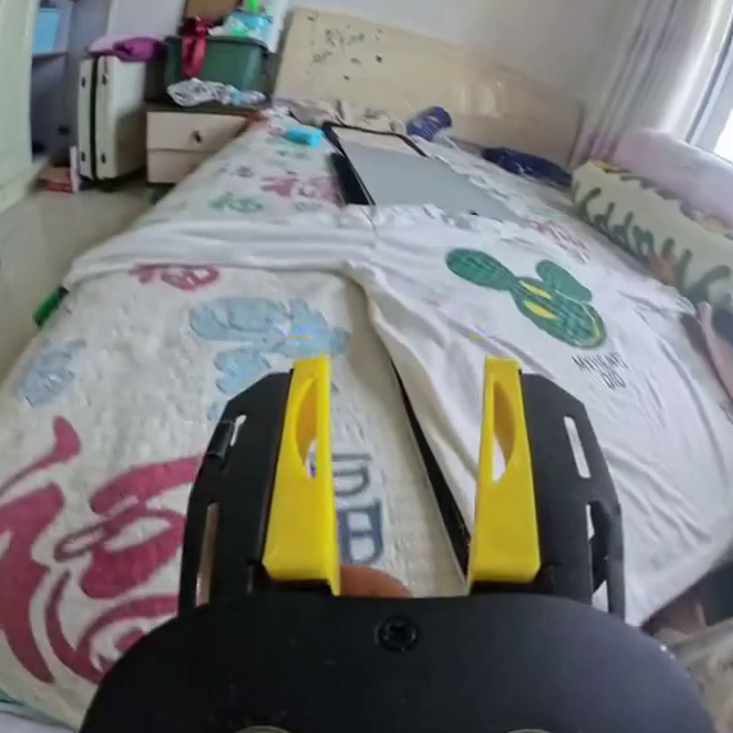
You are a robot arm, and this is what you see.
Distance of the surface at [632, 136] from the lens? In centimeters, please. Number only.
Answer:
151.7
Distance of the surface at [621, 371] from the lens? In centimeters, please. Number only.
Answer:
55.7
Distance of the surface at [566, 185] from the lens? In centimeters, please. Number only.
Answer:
244.0
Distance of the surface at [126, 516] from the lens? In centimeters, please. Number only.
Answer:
23.9
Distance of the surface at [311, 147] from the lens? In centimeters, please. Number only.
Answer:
143.0
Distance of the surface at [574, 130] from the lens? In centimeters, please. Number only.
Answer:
260.8
